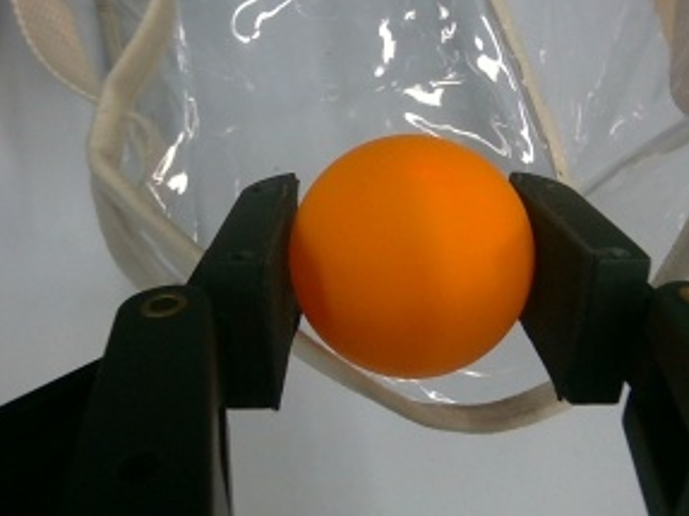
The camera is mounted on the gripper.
distance from camera to the orange ball at (411, 241)? Reply in plain English.
The camera is 8.4 cm from the orange ball at (411, 241).
Could you tell me the width of the orange ball at (411, 241)? Reply in plain English.
About 4.3 cm.
